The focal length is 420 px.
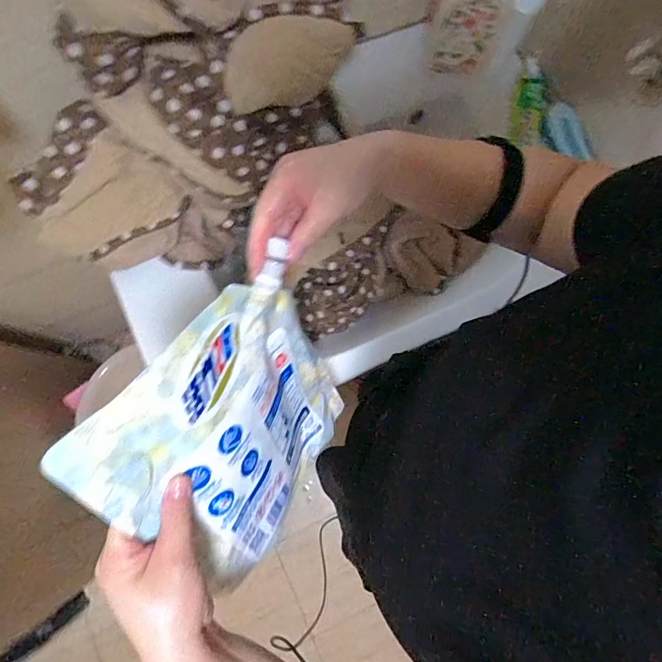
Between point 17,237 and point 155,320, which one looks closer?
point 155,320

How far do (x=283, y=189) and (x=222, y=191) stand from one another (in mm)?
263

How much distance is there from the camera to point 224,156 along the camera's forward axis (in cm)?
52.9

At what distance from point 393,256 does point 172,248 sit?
14.09 inches

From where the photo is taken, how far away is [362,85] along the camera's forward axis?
74.9 cm

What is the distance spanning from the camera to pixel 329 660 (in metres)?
1.300

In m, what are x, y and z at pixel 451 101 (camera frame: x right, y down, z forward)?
(0.225, -0.427, 0.783)

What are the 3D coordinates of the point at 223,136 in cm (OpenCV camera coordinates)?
(-13.0, -23.5, 50.8)

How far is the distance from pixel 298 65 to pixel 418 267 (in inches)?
14.30

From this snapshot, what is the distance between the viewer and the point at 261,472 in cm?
38.7

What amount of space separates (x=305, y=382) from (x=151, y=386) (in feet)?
0.678

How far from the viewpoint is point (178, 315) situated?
66.8cm

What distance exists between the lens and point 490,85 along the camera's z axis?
755mm

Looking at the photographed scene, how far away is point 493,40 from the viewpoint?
66.6 cm

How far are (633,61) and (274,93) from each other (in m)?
0.461

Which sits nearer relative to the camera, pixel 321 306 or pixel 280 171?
pixel 280 171

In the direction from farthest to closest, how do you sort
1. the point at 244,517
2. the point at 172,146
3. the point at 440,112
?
the point at 440,112
the point at 172,146
the point at 244,517

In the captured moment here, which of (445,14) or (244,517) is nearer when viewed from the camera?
(244,517)

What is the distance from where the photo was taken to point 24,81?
1.784 feet

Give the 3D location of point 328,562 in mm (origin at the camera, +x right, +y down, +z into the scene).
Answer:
(-8, 785, 1422)

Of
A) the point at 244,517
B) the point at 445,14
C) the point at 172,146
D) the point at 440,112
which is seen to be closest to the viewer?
the point at 244,517

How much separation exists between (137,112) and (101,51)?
6.9cm

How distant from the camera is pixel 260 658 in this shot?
31.6cm
